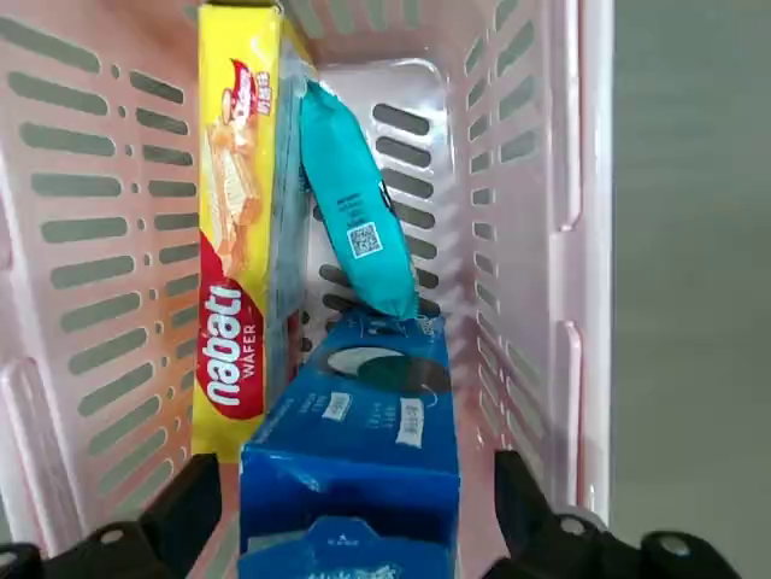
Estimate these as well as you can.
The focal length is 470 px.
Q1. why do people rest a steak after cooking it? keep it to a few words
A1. to keep the juices in

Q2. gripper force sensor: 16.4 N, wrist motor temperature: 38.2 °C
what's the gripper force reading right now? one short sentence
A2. the gripper force is reading 16.4 N.

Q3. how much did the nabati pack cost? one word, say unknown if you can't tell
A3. unknown

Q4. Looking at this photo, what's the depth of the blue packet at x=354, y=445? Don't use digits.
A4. Thirteen centimetres.

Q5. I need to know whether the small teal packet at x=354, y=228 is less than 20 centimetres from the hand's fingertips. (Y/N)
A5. Y.

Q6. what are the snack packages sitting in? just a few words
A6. a pink plastic basket

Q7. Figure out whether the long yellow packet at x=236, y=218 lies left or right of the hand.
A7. Left.

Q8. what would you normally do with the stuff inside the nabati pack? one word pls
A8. eat

